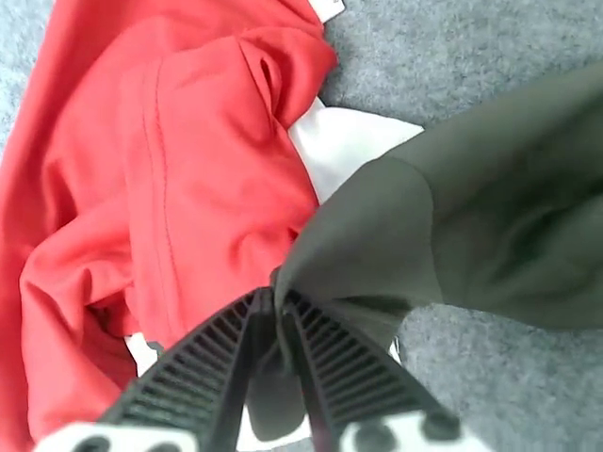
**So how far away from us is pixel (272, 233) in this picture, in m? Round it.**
0.16

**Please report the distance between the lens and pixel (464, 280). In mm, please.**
205

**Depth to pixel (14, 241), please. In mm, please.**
167

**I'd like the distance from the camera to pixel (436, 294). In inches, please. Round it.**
8

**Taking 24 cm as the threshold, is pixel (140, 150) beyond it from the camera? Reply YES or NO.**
NO

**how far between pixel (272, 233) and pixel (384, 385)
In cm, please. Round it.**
9

